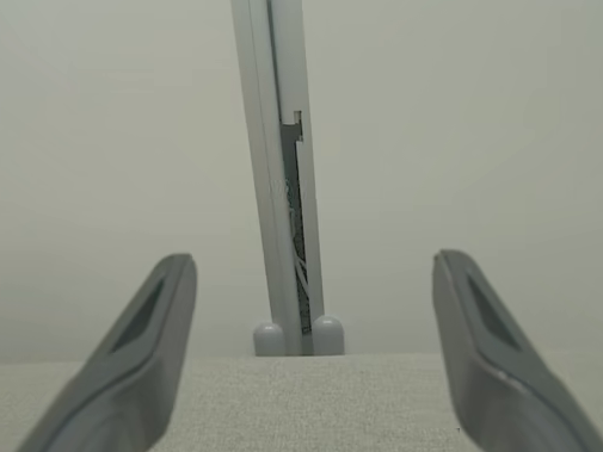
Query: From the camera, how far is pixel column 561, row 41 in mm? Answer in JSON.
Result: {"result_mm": 602}
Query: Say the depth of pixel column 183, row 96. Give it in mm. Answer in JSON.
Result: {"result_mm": 650}
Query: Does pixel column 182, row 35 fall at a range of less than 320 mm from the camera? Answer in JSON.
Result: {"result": false}
